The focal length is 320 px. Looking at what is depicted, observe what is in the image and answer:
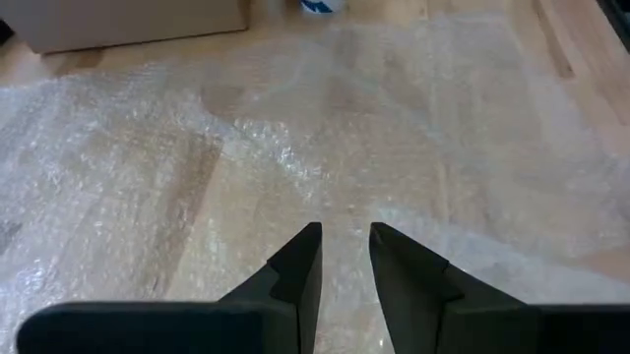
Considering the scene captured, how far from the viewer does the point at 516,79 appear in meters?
0.318

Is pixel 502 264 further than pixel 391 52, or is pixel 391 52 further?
pixel 391 52

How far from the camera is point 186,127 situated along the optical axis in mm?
310

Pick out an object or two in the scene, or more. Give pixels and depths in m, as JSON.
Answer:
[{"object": "wrap", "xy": [295, 147], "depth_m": 0.287}]

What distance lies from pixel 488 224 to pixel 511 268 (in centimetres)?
3.4

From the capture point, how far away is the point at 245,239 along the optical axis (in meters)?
0.242

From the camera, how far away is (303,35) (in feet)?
1.246

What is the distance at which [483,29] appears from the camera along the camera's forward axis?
1.199 ft

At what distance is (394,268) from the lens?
81 millimetres

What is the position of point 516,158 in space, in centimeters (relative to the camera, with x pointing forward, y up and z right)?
(26.7, 1.8, 16.8)

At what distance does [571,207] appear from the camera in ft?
0.787

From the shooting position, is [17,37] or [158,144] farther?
[17,37]

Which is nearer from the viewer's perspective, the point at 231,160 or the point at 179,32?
the point at 231,160

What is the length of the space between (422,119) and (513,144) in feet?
0.261

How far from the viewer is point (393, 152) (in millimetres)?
278

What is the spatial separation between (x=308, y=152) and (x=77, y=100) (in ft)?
0.876

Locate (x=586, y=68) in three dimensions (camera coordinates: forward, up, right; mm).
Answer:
(321, 114, 273)

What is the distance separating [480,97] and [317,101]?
0.520ft
